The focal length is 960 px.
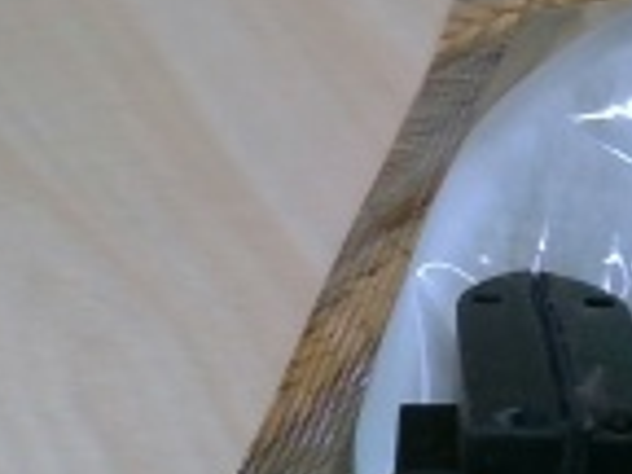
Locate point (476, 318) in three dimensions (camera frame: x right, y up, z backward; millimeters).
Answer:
(16, -8, -93)

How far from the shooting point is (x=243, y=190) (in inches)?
6.03

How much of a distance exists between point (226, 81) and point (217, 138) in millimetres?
11

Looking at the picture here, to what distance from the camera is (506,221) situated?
4.49 inches

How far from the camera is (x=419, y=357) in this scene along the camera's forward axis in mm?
108

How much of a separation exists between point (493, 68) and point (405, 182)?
0.022 m

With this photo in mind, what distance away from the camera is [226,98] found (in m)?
0.161

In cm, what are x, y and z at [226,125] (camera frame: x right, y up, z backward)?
(-1.4, 1.8, -15.9)

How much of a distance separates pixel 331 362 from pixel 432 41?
56 millimetres

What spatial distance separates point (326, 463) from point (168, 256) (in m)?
0.049

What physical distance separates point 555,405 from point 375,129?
0.271 ft

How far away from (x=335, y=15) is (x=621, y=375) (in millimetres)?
99

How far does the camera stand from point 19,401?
14.8cm

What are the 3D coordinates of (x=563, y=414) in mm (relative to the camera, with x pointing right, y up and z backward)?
(20, -14, -74)

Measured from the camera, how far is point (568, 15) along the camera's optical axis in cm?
14.4

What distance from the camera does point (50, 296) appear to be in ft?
0.507

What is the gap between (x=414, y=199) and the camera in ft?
0.470

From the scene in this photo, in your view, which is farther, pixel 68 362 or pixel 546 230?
pixel 68 362

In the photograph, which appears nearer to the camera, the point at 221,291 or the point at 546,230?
the point at 546,230

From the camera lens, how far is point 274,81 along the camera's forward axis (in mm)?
160

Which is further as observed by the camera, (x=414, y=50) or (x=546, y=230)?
(x=414, y=50)
